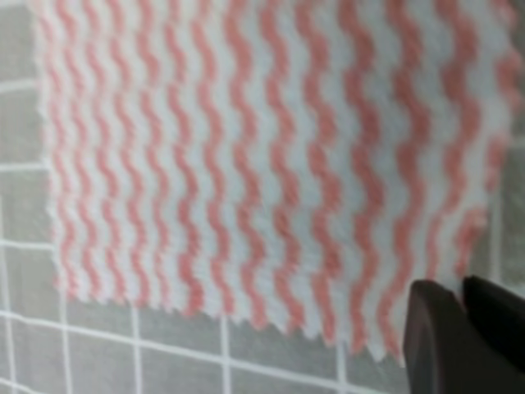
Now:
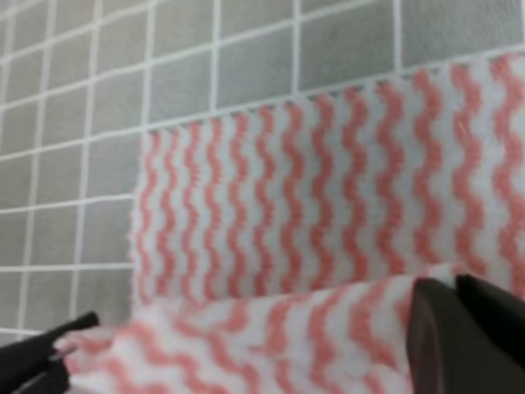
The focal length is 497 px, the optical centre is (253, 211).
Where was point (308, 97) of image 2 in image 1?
out of view
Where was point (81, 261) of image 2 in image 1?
out of view
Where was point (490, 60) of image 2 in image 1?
out of view
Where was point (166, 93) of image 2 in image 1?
out of view
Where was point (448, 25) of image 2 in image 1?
out of view
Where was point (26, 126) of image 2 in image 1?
out of view
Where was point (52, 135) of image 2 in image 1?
out of view
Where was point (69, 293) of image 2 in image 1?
out of view
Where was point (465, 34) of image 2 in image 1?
out of view
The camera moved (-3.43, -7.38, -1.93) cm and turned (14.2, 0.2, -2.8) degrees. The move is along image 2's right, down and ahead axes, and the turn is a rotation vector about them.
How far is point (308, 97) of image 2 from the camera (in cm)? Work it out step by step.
Match in image 1: out of view, so can't triangulate
Estimated depth ~ 22.9 cm
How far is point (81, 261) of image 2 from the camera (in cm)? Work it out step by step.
Match in image 1: out of view, so can't triangulate
Estimated depth ~ 29.3 cm
